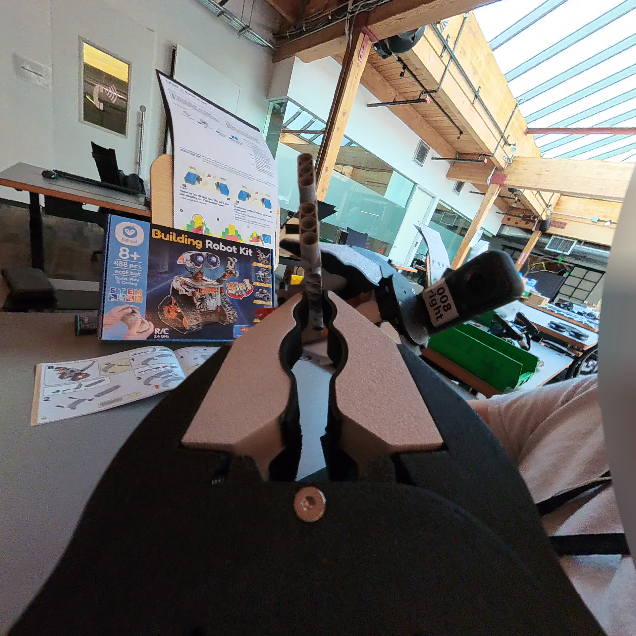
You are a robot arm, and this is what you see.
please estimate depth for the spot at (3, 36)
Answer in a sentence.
The z-distance from the camera to the spot at (3, 36) is 268.3 centimetres.
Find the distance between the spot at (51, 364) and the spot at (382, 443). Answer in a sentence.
In the real scene, the spot at (51, 364) and the spot at (382, 443) are separated by 53.2 centimetres, point to point.
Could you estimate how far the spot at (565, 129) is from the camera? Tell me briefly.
The spot at (565, 129) is at a depth of 497.1 centimetres.
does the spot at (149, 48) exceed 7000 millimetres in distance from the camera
No
